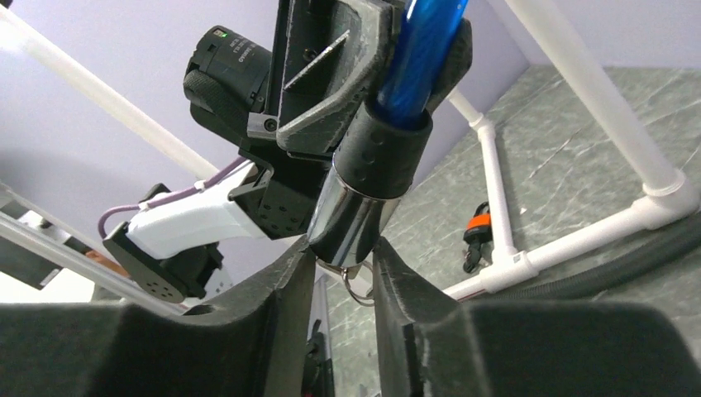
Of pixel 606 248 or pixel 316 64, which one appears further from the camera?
pixel 606 248

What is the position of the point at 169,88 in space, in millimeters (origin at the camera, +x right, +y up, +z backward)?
(-380, 219, -724)

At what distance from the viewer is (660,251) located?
0.34 m

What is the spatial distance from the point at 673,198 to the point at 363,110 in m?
0.38

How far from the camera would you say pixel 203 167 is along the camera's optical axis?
44.6 centimetres

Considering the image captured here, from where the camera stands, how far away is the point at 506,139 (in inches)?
26.87

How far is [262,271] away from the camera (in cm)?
9.7

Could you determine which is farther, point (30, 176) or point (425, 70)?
point (30, 176)

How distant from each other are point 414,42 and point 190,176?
2.661 ft

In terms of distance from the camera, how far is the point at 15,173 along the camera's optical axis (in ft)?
2.46

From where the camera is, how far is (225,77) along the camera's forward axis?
0.22 m

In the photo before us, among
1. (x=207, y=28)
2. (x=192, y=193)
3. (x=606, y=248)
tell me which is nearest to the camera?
(x=192, y=193)

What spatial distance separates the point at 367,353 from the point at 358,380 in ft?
0.14

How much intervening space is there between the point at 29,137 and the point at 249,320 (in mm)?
946

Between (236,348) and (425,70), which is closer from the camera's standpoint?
(236,348)

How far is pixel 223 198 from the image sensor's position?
314 millimetres

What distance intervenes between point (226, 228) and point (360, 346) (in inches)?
15.97

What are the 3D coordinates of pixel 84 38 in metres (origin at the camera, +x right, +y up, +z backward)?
(-0.518, 0.301, -0.675)

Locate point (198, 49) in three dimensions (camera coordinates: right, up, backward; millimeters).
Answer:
(-99, 92, -223)

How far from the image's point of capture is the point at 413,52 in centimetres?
8.1

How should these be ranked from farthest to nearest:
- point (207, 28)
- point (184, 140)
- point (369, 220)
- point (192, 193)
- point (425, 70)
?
point (184, 140)
point (207, 28)
point (192, 193)
point (369, 220)
point (425, 70)

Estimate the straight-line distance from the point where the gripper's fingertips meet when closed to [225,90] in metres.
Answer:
0.14

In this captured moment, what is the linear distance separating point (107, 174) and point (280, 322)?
0.88 metres

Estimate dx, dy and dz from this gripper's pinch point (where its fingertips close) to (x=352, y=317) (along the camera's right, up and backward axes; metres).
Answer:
(-0.003, -0.223, -0.571)

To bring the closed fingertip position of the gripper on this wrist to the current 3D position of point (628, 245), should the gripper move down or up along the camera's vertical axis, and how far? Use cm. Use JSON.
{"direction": "down", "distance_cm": 3.3}

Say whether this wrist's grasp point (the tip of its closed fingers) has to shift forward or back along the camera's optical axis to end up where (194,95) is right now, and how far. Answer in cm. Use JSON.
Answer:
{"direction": "forward", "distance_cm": 8.6}

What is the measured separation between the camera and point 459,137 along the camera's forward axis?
0.84 meters
